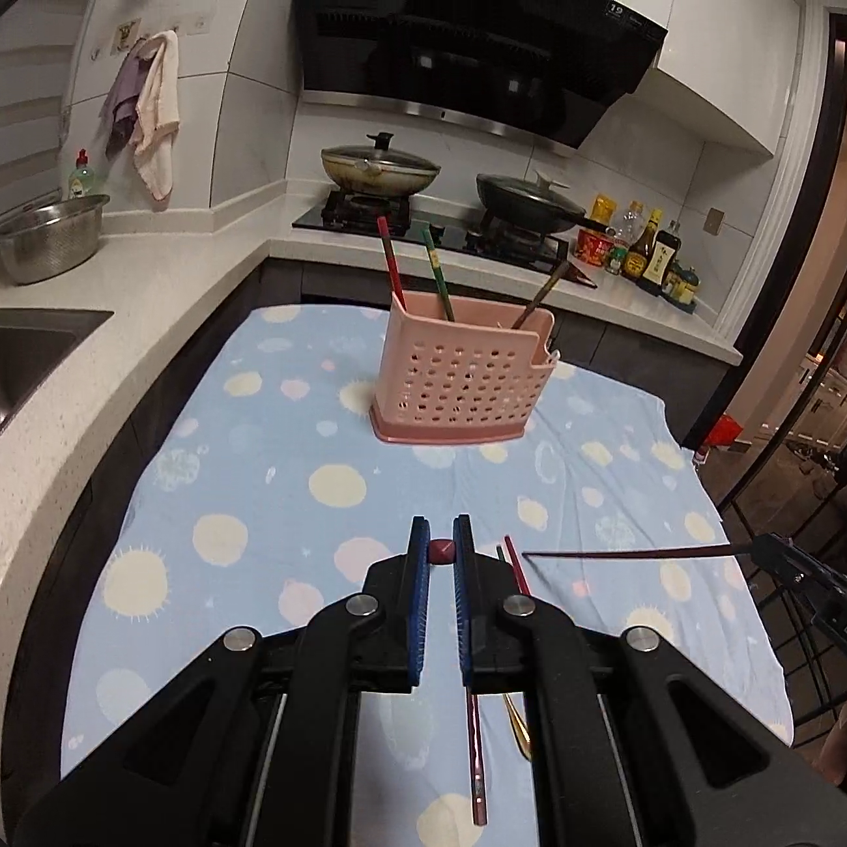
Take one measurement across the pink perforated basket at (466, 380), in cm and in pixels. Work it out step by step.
Actual size ≈ 16.0 cm
Edges: (456, 444), (472, 298)
Apparent size = sqrt((472 - 456)^2 + (444 - 298)^2) = 147 px
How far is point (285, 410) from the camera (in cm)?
41.4
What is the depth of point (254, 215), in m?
0.81
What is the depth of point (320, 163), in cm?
107.9
